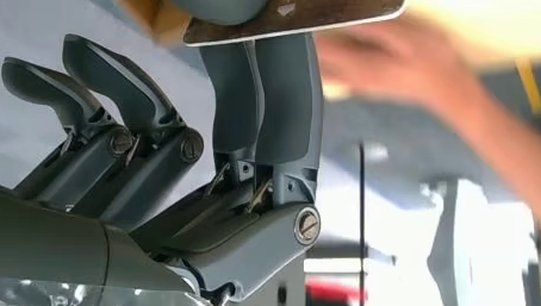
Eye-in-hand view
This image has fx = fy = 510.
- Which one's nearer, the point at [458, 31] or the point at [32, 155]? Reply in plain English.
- The point at [458, 31], it seems.
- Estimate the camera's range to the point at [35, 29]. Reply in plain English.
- Its depth is about 1.50 meters.
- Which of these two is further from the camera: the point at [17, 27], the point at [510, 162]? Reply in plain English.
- The point at [17, 27], by depth.
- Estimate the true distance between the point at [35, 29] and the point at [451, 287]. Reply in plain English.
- Around 1.92 meters, point to point.
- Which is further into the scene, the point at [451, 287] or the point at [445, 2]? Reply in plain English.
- The point at [451, 287] is further away.
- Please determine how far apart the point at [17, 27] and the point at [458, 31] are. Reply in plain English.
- 1.42 meters
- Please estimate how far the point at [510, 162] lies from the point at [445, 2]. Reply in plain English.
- It comes to 0.15 meters.
